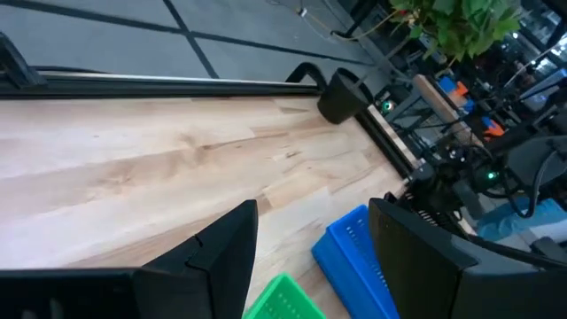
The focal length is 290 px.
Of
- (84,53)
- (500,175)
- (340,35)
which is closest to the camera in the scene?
(500,175)

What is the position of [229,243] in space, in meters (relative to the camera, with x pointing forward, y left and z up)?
(0.071, 0.014, -0.020)

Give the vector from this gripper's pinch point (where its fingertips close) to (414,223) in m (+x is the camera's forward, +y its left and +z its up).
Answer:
(-0.028, -0.026, 0.002)

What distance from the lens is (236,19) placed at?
267.6cm

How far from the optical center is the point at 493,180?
44.0 cm

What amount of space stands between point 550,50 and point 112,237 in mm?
4840

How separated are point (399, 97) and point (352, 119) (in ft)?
6.902

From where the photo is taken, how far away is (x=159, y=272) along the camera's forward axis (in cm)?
4.2

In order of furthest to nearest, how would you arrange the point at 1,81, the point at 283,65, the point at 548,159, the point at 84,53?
the point at 283,65 → the point at 84,53 → the point at 548,159 → the point at 1,81

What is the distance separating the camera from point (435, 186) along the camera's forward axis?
520 millimetres

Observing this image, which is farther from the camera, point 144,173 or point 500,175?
point 500,175

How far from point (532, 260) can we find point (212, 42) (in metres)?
2.251

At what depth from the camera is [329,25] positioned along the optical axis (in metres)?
4.326

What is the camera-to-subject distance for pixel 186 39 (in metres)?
2.039

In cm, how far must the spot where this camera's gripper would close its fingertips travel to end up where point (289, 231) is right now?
32.3

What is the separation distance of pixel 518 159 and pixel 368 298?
0.936 feet

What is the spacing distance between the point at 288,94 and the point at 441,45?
1.046 feet

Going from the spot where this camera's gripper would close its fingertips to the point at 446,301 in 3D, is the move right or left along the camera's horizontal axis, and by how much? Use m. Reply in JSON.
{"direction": "right", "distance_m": 0.025}

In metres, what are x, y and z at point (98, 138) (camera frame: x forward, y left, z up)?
(0.332, 0.219, 0.028)

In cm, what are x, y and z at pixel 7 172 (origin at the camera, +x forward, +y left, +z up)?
(26.2, 25.7, -0.9)

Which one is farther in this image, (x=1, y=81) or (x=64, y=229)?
(x=1, y=81)

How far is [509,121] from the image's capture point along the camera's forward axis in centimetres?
224.8

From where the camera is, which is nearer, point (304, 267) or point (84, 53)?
point (304, 267)

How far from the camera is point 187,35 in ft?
6.802

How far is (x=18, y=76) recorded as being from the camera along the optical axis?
0.295 m

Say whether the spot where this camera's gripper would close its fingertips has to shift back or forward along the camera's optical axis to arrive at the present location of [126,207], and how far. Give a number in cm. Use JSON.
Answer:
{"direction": "forward", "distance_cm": 19.6}

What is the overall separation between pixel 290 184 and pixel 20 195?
33.6 cm
